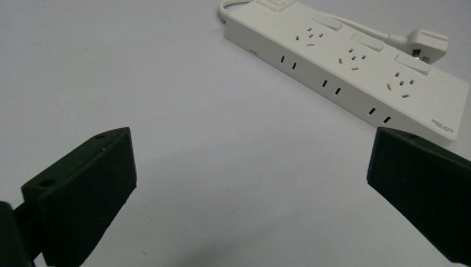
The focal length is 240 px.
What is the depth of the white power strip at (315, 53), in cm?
19.9
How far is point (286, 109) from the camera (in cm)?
19.9
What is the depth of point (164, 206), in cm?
14.1
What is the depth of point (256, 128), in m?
0.18
